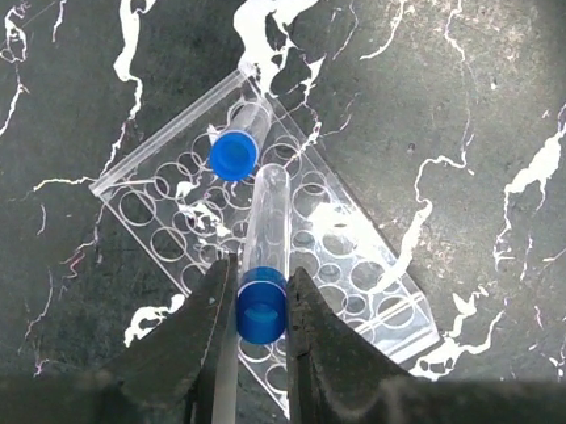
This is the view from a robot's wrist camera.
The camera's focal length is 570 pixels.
Input: How far away does the spot at <96, 129> sit from the point where this was shot in inches? Tell me briefly.
Output: Maybe 9.7 in.
Input: With the spot at <209, 422> as zero, what's the depth of the spot at <265, 133> in inches? Answer in a sentence.
Output: The gap is 6.4 in.
Input: How far would I have to move to get from the spot at <96, 129> to the spot at <230, 74> in a straight line in inches? Answer in a sentence.
Output: That's roughly 2.5 in.
Input: Depth check: which is nearer the camera, the spot at <193, 297> or the spot at <230, 74>? Answer in a sentence.
Output: The spot at <193, 297> is nearer the lens.
Input: Along the viewing direction, how far away is the spot at <258, 99> in inches? Answer in a sentence.
Output: The spot at <258, 99> sits about 9.2 in away.
